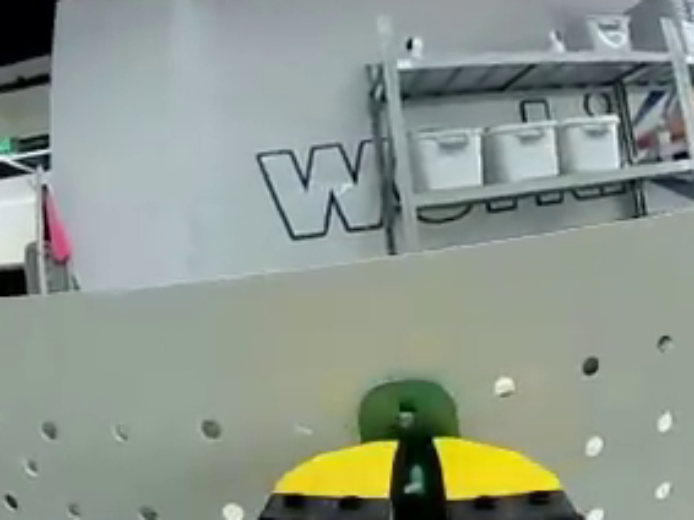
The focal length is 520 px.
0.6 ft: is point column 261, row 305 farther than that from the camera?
no

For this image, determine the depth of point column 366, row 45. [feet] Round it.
9 ft from the camera.

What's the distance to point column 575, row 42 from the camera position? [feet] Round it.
That's 8 ft.

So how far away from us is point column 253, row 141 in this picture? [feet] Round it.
Roughly 9 ft from the viewpoint.

